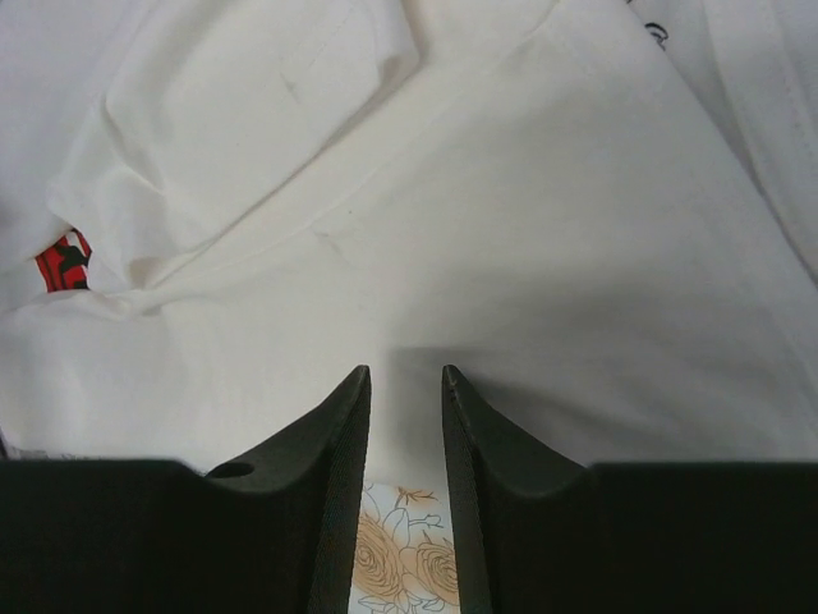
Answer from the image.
TCP to the cloth at pixel column 541, row 220 along tool axis: 1.8 centimetres.
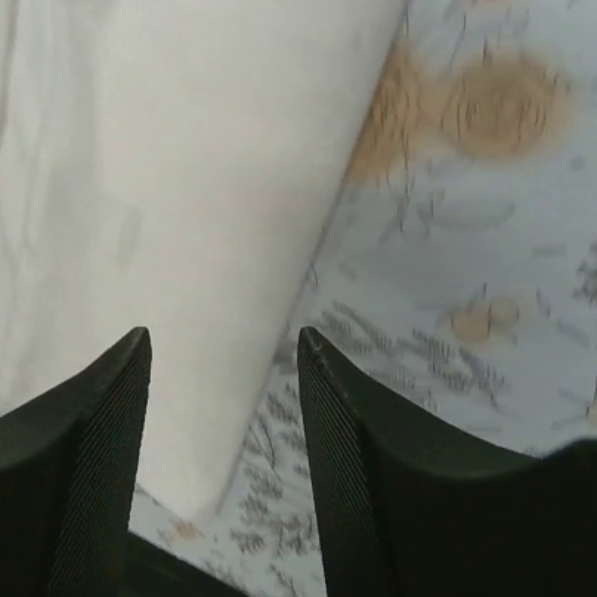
TCP to the large cream-white cloth t-shirt at pixel column 98, row 104 along tool axis: 10.6 centimetres.
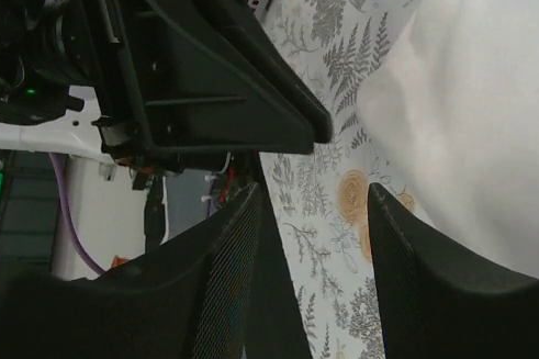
TCP to the large cream-white cloth t-shirt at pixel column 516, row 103 along tool axis: 5.0 centimetres.
